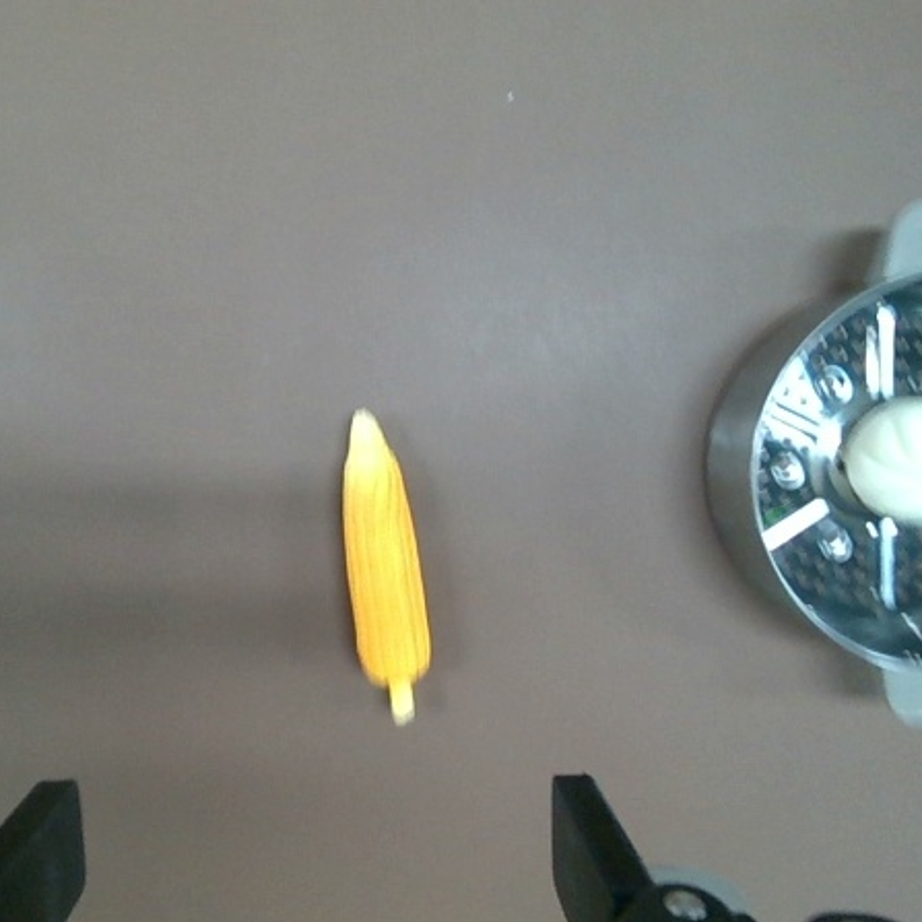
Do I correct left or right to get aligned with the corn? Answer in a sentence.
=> The lateral correction needed for the corn is to the right.
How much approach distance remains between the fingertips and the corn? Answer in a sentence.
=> The remaining forward travel before the fingers are even with the corn is 35.6 centimeters.
